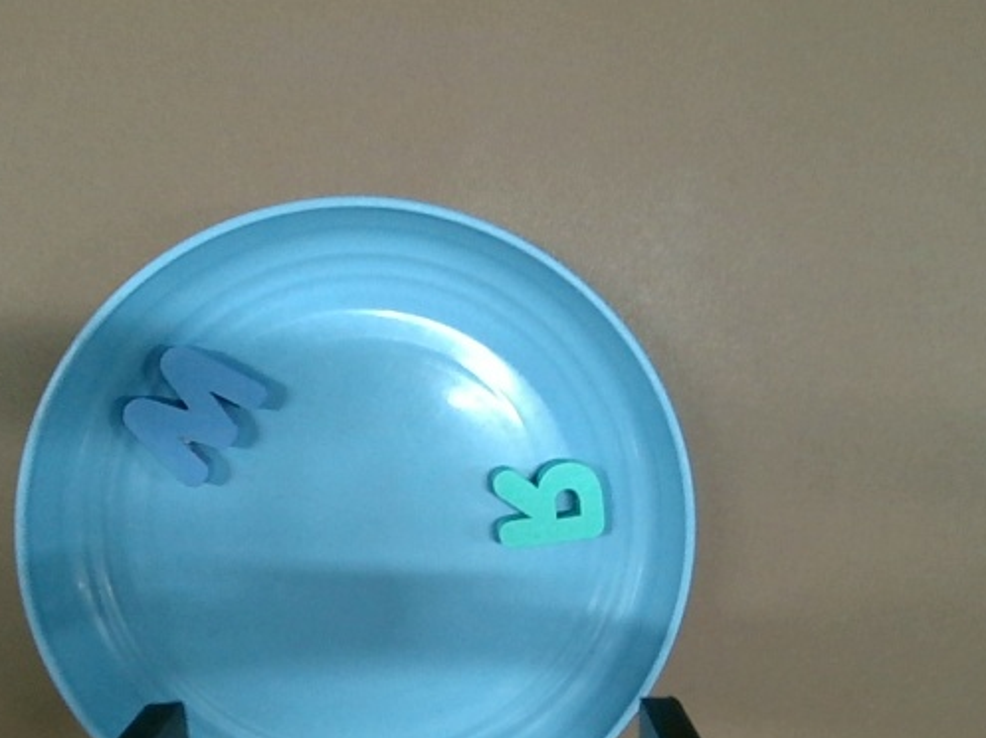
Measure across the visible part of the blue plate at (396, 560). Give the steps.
True size ~ 19.4 cm
Opposite edges: (91, 321), (623, 725)
Apparent size = sqrt((623 - 91)**2 + (725 - 321)**2) = 668 px
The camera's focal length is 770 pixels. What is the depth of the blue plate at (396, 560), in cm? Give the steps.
Depth = focal length * true size / apparent size = 770 * 19.4 / 668 = 22.4 cm
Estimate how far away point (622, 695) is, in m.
0.237
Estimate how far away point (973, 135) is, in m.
0.251
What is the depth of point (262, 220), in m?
0.209
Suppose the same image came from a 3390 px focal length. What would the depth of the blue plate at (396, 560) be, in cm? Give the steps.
Depth = focal length * true size / apparent size = 3390 * 19.4 / 668 = 98.5 cm
